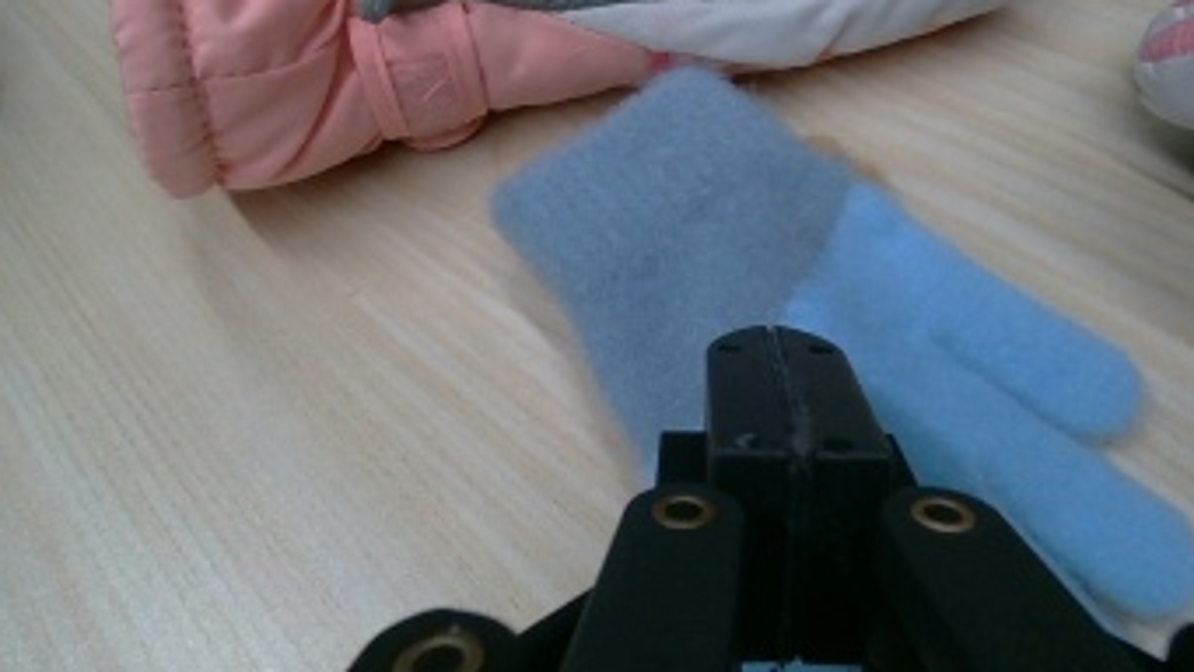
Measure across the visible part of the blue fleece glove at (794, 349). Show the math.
Real size ≈ 12.9 cm
Opposite edges: (529, 167), (1175, 611)
Apparent size = √((1175 - 529)² + (611 - 167)²) = 784 px
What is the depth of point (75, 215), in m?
0.171
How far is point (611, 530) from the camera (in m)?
0.125
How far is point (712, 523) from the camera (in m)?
0.068
